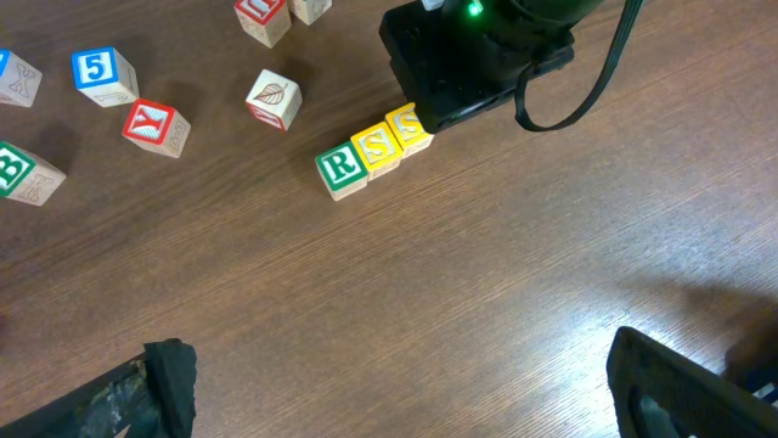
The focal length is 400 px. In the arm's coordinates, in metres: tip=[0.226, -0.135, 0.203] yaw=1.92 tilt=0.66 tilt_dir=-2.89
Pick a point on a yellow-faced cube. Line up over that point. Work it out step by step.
Yellow-faced cube: at (379, 150)
Where the gripper would land: (366, 318)
Error right in the image ≈ 0.007 m
Error up in the image ≈ 0.123 m
Image right, in the arm's axes = (cos(yaw), sin(yaw)) = (cos(1.92), sin(1.92)) = (-0.342, 0.940)
Image up, in the arm's axes = (-sin(yaw), cos(yaw)) = (-0.940, -0.342)
Move = error right × image right + error up × image up = 0.007 × (-0.342, 0.940) + 0.123 × (-0.940, -0.342) = (-0.118, -0.035) m
Goal = tip + move = (0.226, -0.135) + (-0.118, -0.035) = (0.108, -0.170) m
Length of the move = √((-0.118)² + (-0.035)²) = 0.123 m
Lined up to begin with (within 0.02 m)? 0.123 ≥ 0.02, so no
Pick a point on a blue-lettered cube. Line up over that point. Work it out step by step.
Blue-lettered cube: at (103, 72)
Where the gripper would land: (366, 318)
Error right in the image ≈ -0.199 m
Error up in the image ≈ 0.177 m
Image right, in the arm's axes = (cos(yaw), sin(yaw)) = (cos(1.92), sin(1.92)) = (-0.342, 0.940)
Image up, in the arm's axes = (-sin(yaw), cos(yaw)) = (-0.940, -0.342)
Move = error right × image right + error up × image up = -0.199 × (-0.342, 0.940) + 0.177 × (-0.940, -0.342) = (-0.098, -0.248) m
Goal = tip + move = (0.226, -0.135) + (-0.098, -0.248) = (0.128, -0.383) m
Length of the move = √((-0.098)² + (-0.248)²) = 0.267 m
Lined up to begin with (within 0.02 m)? 0.267 ≥ 0.02, so no
